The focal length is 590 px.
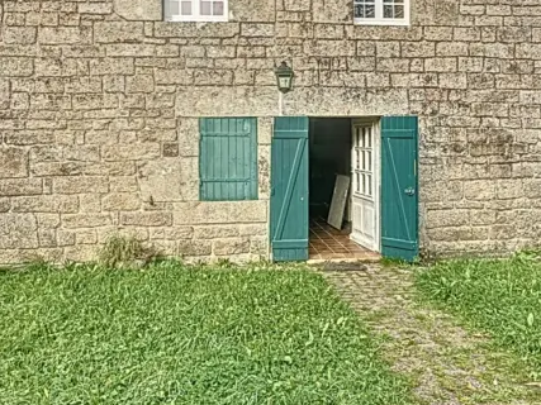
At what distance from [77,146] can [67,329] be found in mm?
2857

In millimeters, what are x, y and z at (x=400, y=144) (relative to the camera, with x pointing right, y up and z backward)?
(1775, 816, -7810)

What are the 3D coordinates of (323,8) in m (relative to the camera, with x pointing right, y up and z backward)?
(0.72, 2.61, -7.48)

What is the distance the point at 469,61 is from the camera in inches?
307

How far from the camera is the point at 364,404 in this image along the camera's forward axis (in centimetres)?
399

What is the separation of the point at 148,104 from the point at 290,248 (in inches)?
104

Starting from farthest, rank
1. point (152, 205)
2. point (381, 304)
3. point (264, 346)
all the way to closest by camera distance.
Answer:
1. point (152, 205)
2. point (381, 304)
3. point (264, 346)

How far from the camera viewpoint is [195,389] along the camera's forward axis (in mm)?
4047

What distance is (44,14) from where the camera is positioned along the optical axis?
714cm

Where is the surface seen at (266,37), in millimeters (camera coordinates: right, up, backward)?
(-38, 2189, -7435)

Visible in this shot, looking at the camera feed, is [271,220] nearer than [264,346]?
No

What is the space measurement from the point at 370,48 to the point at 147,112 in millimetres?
3050

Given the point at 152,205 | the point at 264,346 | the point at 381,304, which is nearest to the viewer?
the point at 264,346

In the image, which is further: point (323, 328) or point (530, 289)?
point (530, 289)

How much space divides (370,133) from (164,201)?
120 inches

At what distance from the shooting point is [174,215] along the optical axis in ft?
25.1

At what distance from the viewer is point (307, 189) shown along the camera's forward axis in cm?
770

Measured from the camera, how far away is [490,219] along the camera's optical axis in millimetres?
8118

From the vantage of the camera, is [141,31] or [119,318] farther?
[141,31]

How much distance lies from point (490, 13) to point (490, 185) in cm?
239

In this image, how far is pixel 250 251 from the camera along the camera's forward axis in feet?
25.9

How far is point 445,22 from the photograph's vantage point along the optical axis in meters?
7.68

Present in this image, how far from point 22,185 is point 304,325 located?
4101 mm
